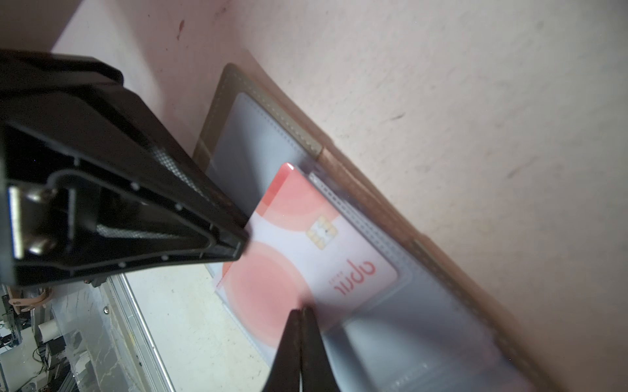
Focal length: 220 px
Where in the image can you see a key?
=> I can't spot any key.
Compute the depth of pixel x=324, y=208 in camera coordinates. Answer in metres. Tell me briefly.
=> That's 0.077 m.
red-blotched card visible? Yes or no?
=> yes
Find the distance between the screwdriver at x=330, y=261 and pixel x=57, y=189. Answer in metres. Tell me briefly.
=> I don't see any screwdriver in this image.
